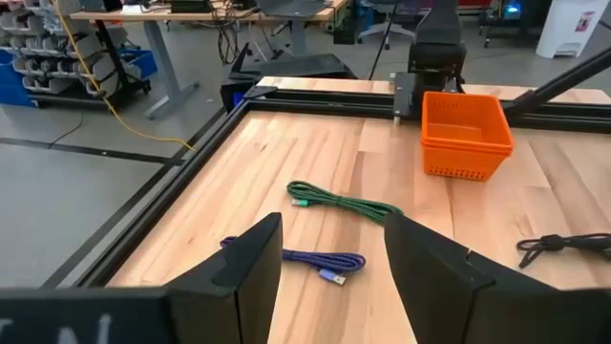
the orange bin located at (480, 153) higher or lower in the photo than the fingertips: higher
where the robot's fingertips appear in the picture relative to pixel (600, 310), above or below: above
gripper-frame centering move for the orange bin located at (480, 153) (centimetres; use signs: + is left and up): [-22.1, -5.9]
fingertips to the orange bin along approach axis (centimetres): 30.4
